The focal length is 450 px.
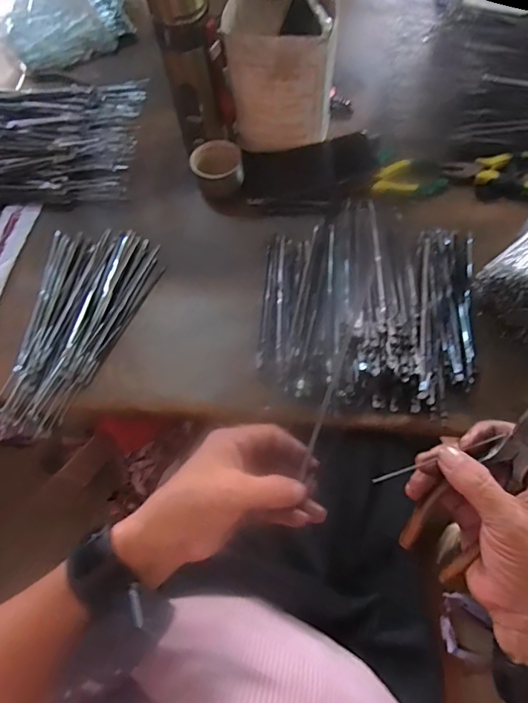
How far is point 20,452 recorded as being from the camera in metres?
1.165

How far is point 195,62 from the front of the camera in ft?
1.570

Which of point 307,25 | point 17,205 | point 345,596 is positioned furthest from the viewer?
point 17,205

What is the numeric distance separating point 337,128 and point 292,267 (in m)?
0.250

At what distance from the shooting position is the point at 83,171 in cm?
59.2

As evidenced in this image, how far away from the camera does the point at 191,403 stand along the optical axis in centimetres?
48.4

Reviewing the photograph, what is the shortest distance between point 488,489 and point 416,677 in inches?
9.57

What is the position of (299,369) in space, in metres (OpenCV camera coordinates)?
(0.036, 0.019, 0.458)

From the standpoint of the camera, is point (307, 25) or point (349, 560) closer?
point (349, 560)

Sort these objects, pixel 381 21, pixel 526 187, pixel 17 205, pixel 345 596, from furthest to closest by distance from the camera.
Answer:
pixel 381 21, pixel 17 205, pixel 526 187, pixel 345 596

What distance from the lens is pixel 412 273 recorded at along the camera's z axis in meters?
0.483

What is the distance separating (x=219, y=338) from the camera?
51.0 cm

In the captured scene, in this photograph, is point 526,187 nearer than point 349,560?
No

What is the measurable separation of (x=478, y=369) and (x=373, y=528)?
0.195m

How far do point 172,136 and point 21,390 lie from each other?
1.293ft

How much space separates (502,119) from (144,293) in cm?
49.8

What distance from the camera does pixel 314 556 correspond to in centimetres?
43.1

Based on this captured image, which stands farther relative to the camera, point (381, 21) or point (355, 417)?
point (381, 21)

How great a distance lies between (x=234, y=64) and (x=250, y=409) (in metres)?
0.385

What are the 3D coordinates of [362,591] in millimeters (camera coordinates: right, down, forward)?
(93, 227, 426)

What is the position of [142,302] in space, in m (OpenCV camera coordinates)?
(-0.144, -0.058, 0.533)

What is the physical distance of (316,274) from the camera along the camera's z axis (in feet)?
1.657

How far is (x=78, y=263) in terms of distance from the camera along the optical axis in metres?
0.549
